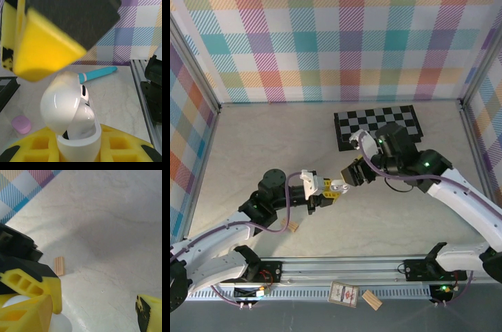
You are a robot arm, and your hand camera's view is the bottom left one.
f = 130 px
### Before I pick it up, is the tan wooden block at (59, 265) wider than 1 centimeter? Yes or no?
yes

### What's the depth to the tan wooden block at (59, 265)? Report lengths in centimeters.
41.0 centimeters

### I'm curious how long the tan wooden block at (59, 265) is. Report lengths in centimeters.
6.2 centimeters

